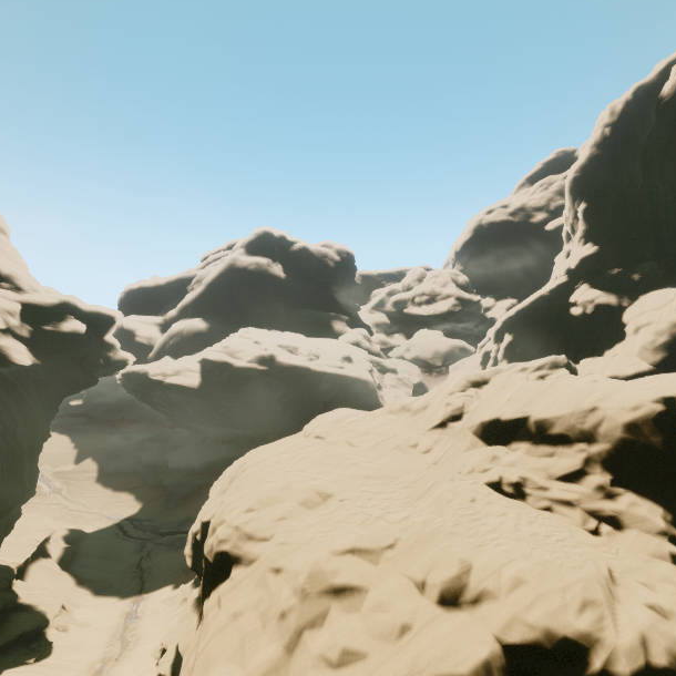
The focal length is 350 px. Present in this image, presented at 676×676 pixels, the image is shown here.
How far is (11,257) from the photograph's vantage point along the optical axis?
28150 millimetres

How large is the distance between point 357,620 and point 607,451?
10.5 meters

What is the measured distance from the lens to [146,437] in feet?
187

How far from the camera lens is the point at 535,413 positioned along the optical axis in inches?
602

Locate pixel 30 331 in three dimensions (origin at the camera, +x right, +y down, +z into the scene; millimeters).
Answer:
(-21692, -407, 24923)

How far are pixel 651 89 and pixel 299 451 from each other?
170ft

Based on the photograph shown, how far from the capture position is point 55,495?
43016 millimetres

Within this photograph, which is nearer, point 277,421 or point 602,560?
point 602,560

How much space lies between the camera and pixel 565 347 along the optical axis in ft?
137

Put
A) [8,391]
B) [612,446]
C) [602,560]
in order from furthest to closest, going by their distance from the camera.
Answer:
[8,391] > [612,446] > [602,560]

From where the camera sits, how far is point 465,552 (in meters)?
10.6

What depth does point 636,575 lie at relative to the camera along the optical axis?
32.1 feet

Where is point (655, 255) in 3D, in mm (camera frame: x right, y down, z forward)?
(35708, -9254, 40074)

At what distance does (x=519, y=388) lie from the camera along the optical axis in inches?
705

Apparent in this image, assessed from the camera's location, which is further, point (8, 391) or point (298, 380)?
point (298, 380)

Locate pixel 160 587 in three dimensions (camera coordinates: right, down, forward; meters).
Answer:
(-14.41, 20.25, 28.57)

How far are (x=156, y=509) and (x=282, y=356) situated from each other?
24.1 meters

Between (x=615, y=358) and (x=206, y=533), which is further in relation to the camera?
(x=615, y=358)

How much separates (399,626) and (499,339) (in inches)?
1787

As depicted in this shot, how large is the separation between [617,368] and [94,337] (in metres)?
47.7

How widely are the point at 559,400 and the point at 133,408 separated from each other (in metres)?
64.3

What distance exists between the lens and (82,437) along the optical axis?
5560 centimetres

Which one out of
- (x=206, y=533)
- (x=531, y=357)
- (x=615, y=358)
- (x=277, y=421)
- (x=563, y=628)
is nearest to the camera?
(x=563, y=628)
